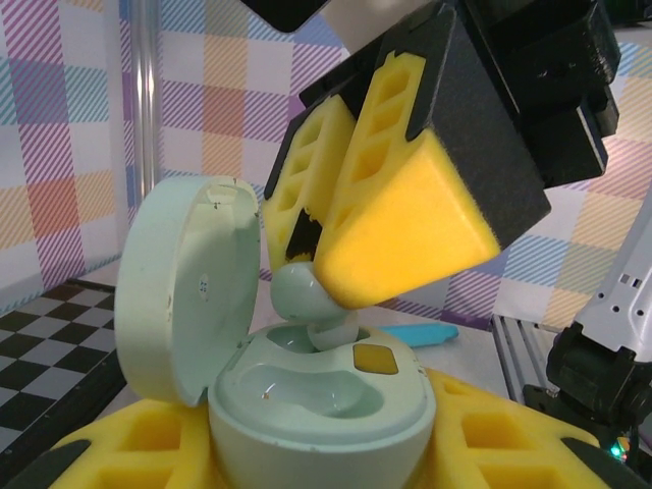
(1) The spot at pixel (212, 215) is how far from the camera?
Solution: Estimated at 2.9 inches.
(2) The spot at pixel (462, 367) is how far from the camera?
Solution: Estimated at 22.9 inches.
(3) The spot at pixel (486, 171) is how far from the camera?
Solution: Estimated at 3.4 inches.
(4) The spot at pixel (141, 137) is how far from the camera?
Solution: Estimated at 31.5 inches.
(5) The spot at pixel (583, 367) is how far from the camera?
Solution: Estimated at 15.4 inches.
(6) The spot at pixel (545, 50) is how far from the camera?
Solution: Estimated at 4.2 inches.
